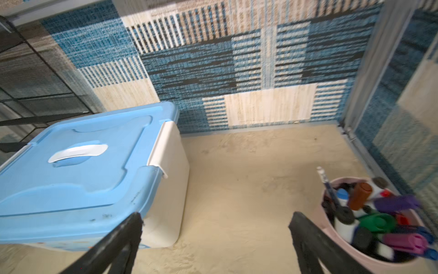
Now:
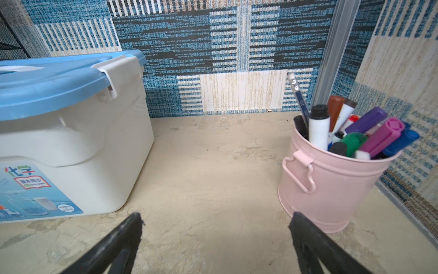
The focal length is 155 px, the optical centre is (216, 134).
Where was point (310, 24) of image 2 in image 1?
[346, 36]
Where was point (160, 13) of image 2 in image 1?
[183, 45]
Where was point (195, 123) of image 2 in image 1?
[223, 144]
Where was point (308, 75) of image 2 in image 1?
[341, 86]
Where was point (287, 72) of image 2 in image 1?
[317, 85]
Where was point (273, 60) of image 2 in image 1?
[301, 75]
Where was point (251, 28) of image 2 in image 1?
[277, 47]
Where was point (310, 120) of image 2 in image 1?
[336, 218]
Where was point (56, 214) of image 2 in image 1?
hidden
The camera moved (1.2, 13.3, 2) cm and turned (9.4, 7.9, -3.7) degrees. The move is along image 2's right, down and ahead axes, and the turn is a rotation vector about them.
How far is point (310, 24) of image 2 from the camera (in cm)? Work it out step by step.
In image 1: (346, 36)
Lens distortion: small, but non-square pixels can throw off triangulation
Depth ≈ 38.6 cm
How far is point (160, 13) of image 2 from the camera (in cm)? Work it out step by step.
In image 1: (183, 45)
Lens distortion: small, but non-square pixels can throw off triangulation
Depth ≈ 38.8 cm
